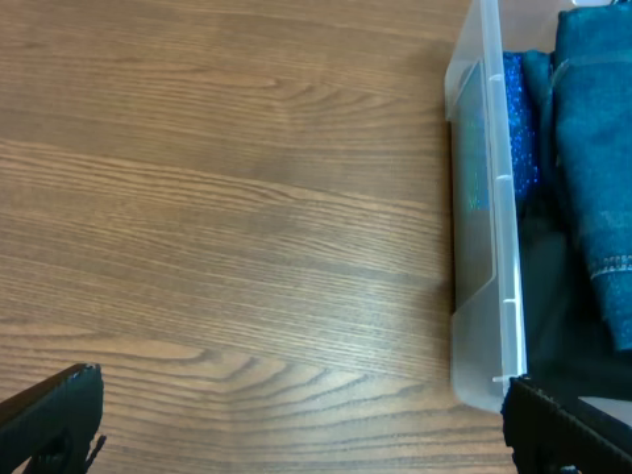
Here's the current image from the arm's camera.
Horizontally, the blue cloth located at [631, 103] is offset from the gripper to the right.
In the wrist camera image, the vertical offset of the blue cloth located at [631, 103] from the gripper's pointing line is 2.3 cm up.
